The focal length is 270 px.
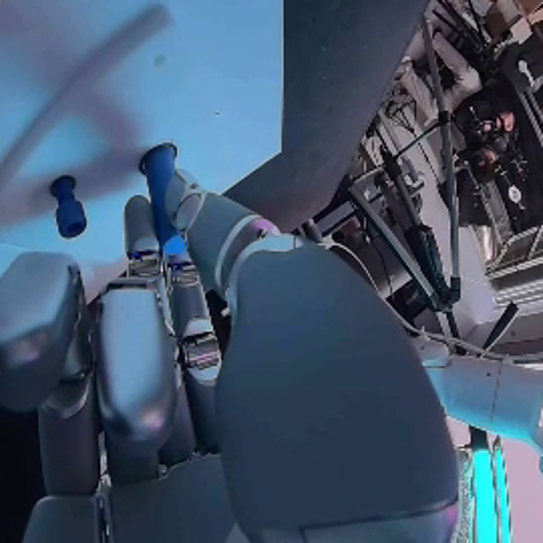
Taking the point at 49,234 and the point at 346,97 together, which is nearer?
the point at 49,234

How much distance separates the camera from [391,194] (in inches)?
29.47

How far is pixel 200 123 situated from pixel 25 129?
0.09m

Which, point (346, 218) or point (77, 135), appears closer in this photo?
point (77, 135)

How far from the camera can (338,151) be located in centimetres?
34.5

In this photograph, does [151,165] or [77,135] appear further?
[151,165]

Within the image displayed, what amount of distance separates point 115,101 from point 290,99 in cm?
12.7

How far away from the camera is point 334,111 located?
238mm

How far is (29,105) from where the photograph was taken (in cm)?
6.3

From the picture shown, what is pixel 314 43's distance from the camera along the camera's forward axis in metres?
0.14

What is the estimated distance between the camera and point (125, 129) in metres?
0.10

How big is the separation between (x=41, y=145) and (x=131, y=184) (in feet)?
0.19

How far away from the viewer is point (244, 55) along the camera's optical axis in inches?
4.61

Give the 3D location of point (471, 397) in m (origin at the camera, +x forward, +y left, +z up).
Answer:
(0.348, -0.322, -0.152)

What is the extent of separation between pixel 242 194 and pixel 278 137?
0.07 metres

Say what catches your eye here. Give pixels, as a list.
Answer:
- blue peg (161,192)

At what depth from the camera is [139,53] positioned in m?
0.08

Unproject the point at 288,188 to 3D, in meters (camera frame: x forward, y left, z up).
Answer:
(0.348, -0.023, 0.087)
